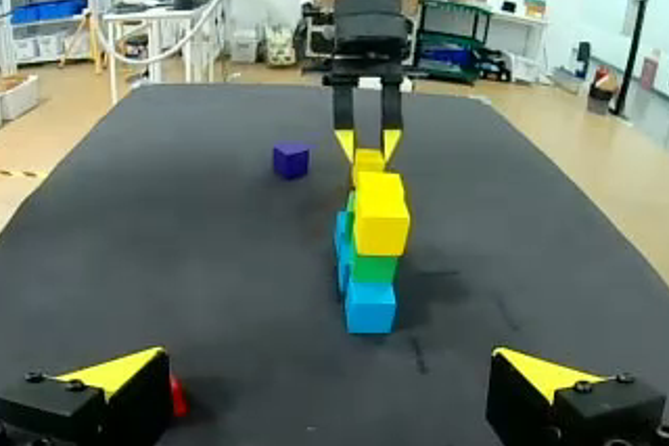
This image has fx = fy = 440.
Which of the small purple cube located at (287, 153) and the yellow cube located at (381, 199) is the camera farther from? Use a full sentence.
From the camera's viewpoint, the farther of the small purple cube located at (287, 153) and the yellow cube located at (381, 199) is the small purple cube.
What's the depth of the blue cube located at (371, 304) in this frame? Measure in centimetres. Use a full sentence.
The blue cube located at (371, 304) is at a depth of 28.9 centimetres.
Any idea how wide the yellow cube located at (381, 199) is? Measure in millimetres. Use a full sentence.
The width of the yellow cube located at (381, 199) is 33 millimetres.
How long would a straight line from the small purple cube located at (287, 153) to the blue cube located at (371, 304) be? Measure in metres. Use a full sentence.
From the small purple cube located at (287, 153) to the blue cube located at (371, 304) it is 0.238 metres.
